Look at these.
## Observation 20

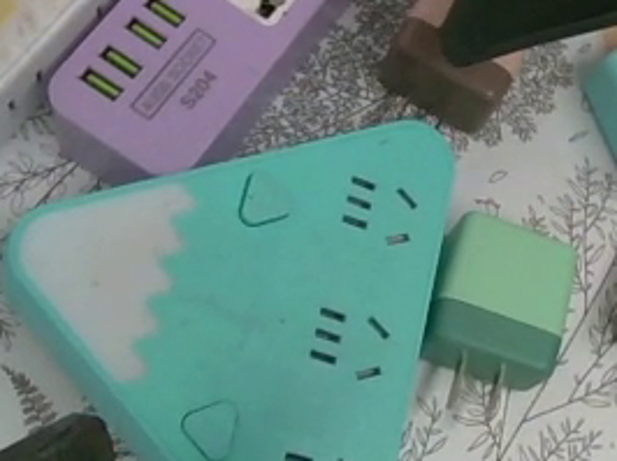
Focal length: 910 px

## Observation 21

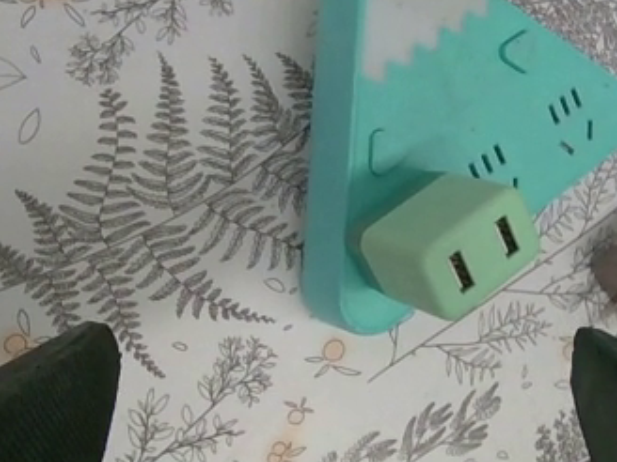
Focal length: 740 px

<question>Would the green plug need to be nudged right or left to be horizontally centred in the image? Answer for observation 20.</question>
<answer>Left</answer>
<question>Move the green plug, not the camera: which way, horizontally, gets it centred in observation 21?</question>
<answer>Left</answer>
